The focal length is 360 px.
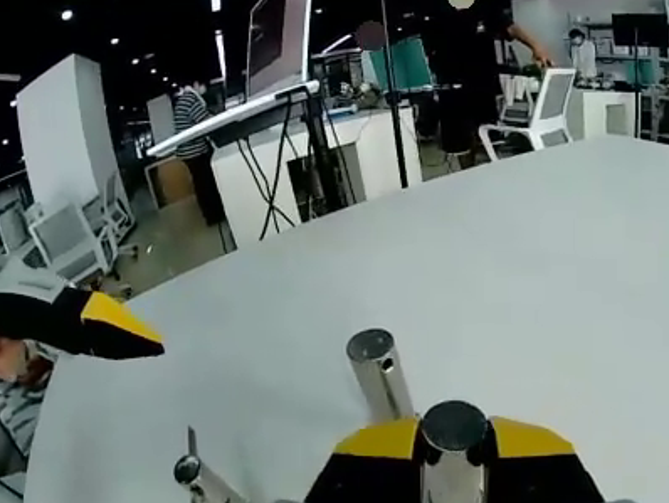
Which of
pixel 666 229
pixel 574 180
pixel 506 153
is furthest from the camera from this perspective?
pixel 506 153

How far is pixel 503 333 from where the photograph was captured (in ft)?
0.668

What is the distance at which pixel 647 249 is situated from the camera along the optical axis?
0.748 feet

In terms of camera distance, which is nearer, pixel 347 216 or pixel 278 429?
pixel 278 429

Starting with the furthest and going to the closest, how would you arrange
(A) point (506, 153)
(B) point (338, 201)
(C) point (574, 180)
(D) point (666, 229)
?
(A) point (506, 153) > (B) point (338, 201) > (C) point (574, 180) > (D) point (666, 229)

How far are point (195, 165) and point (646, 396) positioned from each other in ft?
12.885

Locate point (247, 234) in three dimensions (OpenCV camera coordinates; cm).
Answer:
(-50.1, -9.6, 200.3)

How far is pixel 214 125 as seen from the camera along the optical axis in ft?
1.422

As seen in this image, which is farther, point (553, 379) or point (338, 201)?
point (338, 201)

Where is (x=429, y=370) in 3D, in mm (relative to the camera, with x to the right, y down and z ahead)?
(54, 71, 196)

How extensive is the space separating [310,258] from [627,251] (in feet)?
1.036

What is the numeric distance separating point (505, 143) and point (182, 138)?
1895 mm

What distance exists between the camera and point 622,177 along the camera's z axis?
39.5 centimetres

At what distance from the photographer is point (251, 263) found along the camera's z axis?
0.409m

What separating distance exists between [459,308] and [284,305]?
5.84 inches

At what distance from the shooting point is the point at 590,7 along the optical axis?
340.3cm

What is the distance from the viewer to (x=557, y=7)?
3.917 m

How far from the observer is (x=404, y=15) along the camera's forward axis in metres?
1.490

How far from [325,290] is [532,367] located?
187 mm

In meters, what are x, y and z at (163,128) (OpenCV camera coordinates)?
(-2.548, -1.693, 4.481)

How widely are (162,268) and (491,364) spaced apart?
3130 mm

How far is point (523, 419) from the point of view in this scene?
14.5cm

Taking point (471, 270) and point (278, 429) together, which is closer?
point (278, 429)
